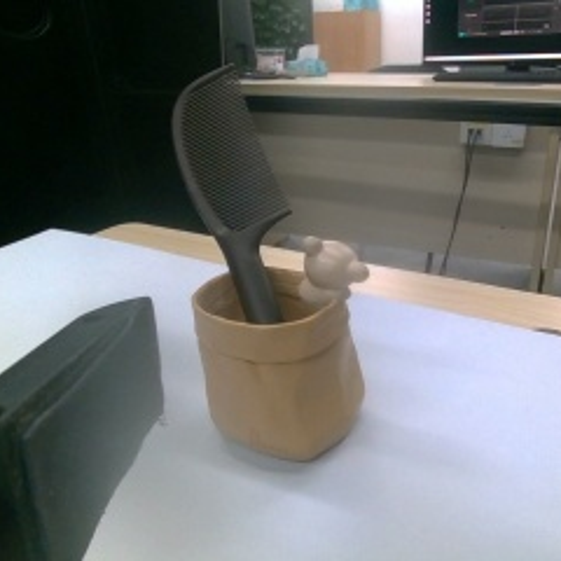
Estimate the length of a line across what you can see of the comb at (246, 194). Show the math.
Real size ≈ 4.6 cm
Opposite edges: (198, 214), (277, 183)
Apparent size = √((277 - 198)² + (214 - 183)²) = 85 px
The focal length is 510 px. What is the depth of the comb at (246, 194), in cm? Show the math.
Depth = focal length · real size / apparent size = 510 · 4.6 / 85 = 27.6 cm
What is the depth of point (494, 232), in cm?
149.7
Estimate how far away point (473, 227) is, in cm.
151.4
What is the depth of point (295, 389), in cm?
23.6
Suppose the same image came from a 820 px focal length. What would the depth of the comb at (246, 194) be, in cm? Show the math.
Depth = focal length · real size / apparent size = 820 · 4.6 / 85 = 44.4 cm
